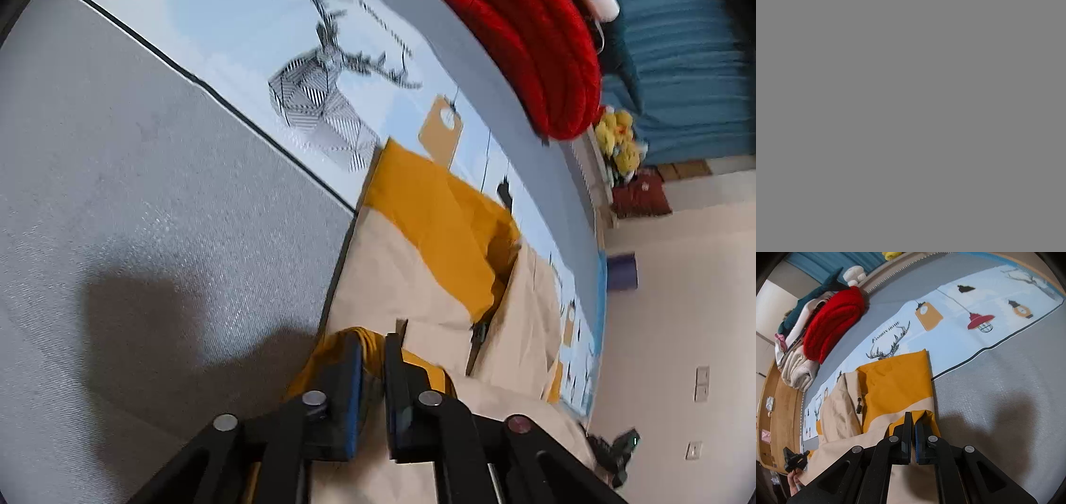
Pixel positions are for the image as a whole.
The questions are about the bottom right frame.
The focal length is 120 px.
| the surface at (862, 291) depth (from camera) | 32 in |
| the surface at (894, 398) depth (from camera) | 9 in |
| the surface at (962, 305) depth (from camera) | 10 in |
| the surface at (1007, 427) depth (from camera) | 5 in |
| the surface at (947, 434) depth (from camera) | 7 in |
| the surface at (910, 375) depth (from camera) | 10 in |
